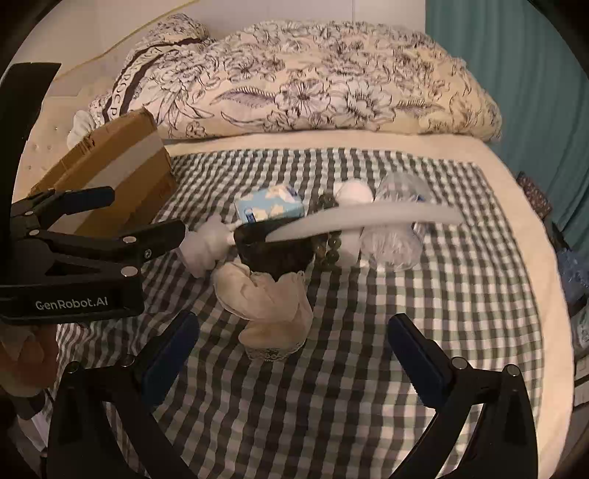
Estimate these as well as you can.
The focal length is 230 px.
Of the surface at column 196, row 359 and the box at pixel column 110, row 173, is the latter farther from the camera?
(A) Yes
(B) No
A

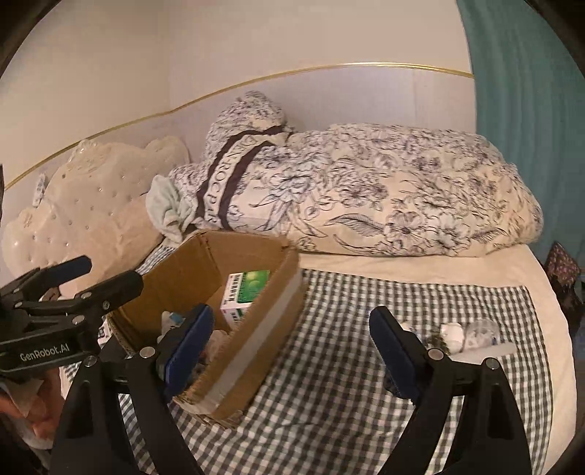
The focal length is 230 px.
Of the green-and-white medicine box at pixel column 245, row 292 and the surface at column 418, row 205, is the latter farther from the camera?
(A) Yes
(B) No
A

